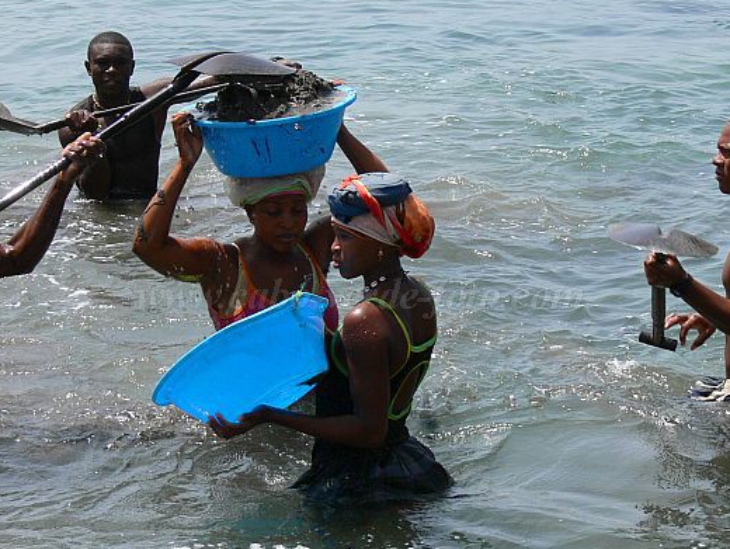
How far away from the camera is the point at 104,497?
10475 mm

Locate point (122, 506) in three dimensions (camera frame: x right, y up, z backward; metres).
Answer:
(-0.91, -0.87, -10.33)

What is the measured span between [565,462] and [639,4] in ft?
76.2

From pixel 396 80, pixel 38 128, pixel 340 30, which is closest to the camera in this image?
pixel 38 128

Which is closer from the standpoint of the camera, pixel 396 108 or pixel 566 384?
pixel 566 384

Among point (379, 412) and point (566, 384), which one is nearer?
point (379, 412)

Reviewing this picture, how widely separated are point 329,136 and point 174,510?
5.38 feet

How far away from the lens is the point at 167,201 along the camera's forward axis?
9.31 metres

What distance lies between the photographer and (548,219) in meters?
18.4

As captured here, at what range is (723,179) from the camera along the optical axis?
36.1 ft

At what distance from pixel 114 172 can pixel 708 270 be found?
13.8 ft

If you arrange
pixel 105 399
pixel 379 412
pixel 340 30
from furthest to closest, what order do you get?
1. pixel 340 30
2. pixel 105 399
3. pixel 379 412

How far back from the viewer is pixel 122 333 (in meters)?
14.5

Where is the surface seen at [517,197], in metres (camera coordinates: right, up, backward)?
(1.07, 0.54, -19.29)

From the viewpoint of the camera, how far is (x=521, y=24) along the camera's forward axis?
31.8m

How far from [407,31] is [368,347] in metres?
23.0

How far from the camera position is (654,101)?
2443cm

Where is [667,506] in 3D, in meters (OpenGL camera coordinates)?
(1.12, -0.86, -10.20)

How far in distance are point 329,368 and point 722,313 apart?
6.05ft

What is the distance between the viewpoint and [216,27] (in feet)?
107

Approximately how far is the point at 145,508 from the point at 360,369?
1877mm

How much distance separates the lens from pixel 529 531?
977cm

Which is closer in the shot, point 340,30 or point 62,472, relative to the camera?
point 62,472
